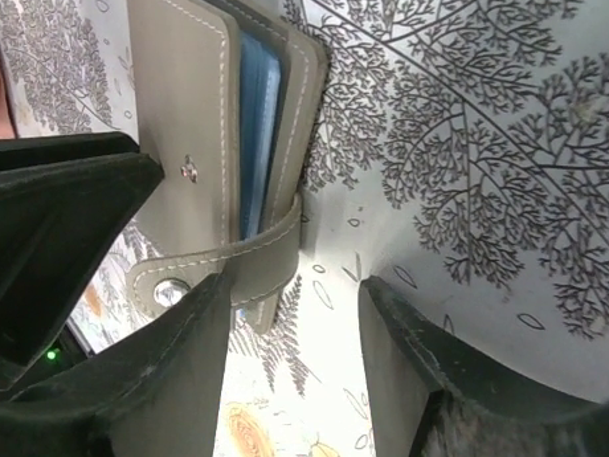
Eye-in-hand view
| the strap at pixel column 258, row 260 distance from fingertips | 12 mm |
| the card holder at pixel column 192, row 17 offset from gripper (L/R) | left: 26 mm |
| the card holder at pixel column 192, row 17 approach depth from fingertips | 49 mm |
